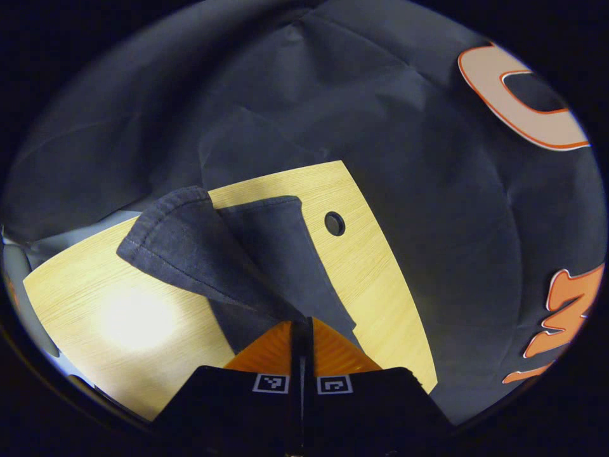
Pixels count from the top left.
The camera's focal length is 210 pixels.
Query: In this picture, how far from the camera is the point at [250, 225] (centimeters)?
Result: 32.7cm.
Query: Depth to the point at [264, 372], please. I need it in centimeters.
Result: I'd estimate 7.0cm.
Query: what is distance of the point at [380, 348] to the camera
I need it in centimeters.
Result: It's about 40.3cm away.
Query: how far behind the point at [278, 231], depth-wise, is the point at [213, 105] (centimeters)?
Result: Roughly 11.6cm.
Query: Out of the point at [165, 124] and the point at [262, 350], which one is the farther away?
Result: I'd go with the point at [165, 124].
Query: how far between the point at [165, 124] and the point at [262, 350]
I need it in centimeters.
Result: Roughly 70.5cm in a straight line.
